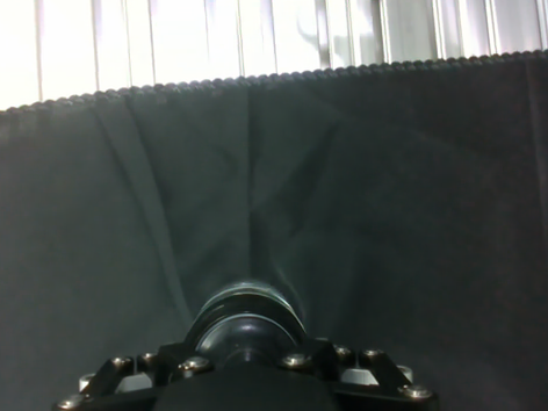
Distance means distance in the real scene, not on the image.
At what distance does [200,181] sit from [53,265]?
0.367ft

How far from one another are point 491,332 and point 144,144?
0.272 m

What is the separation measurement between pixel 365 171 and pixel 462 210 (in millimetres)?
74

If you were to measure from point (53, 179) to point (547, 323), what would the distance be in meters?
0.353

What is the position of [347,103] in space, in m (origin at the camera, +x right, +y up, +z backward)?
(0.052, 0.072, -0.372)

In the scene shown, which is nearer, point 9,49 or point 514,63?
point 9,49

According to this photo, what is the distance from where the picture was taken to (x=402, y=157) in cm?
37.3

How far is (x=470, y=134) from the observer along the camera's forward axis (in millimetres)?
378

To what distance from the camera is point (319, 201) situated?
0.366 meters

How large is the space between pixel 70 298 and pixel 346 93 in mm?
236

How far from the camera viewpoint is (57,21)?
359 millimetres

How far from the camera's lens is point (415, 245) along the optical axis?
369 millimetres

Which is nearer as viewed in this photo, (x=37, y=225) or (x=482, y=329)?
(x=37, y=225)

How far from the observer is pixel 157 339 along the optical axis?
350mm

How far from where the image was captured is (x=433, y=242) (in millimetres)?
371

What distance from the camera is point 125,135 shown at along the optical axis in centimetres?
35.5

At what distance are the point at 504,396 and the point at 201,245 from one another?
23.2 cm

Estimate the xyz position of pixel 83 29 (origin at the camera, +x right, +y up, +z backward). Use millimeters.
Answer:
(-132, 122, -360)

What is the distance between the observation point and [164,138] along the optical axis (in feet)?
1.173

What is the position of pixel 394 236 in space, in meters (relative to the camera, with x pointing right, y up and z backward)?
(0.084, -0.021, -0.369)
